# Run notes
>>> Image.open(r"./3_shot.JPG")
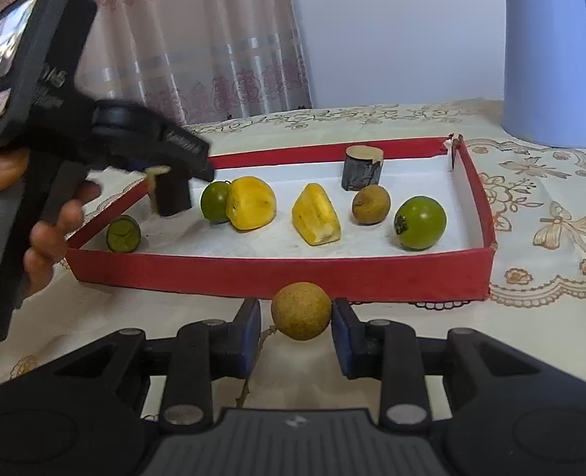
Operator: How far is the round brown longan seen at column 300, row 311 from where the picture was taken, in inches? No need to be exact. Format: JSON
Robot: {"value_in": 5}
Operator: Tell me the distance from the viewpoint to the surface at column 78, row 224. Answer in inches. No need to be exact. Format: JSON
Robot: {"value_in": 7}
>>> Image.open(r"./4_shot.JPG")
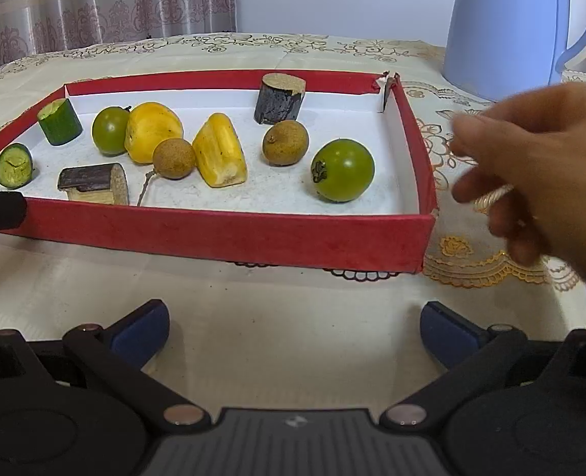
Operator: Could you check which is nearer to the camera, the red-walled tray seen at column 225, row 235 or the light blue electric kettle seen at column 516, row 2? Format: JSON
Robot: {"value": "red-walled tray"}
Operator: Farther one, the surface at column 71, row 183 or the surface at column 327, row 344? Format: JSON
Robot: {"value": "surface at column 71, row 183"}
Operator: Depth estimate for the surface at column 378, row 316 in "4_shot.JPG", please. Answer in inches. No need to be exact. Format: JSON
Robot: {"value_in": 6}
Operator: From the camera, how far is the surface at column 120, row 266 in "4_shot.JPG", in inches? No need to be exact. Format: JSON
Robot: {"value_in": 7}
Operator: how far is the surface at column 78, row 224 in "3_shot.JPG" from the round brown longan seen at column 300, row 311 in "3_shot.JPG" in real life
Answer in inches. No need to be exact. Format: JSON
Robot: {"value_in": 5}
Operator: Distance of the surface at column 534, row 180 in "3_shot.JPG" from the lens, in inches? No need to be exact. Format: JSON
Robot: {"value_in": 12}
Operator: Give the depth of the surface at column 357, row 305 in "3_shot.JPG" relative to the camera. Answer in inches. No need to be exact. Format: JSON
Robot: {"value_in": 9}
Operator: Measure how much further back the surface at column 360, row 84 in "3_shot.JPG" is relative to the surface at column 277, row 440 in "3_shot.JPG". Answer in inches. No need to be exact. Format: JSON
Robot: {"value_in": 47}
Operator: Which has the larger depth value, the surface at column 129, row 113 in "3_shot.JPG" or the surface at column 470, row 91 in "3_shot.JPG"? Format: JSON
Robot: {"value": "surface at column 470, row 91 in \"3_shot.JPG\""}
